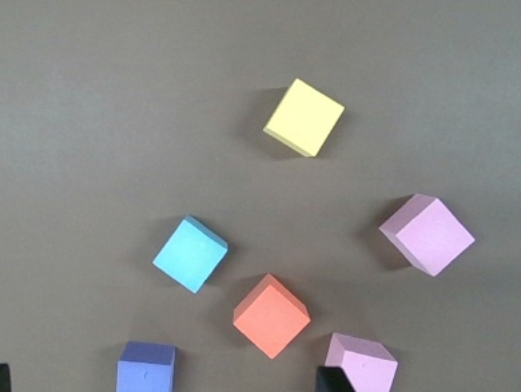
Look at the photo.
For an arm entering from the left edge of the camera's view, which of the orange block at column 269, row 317 or the pink block at column 368, row 361 is first in line? Answer: the orange block
If this photo were flipped left to right, which half would the pink cube at column 424, row 228 appear in, left or right? Answer: left
In the horizontal range covered by the pink block at column 368, row 361 and the orange block at column 269, row 317, is the pink block at column 368, row 361 at the left or right end? Answer: right
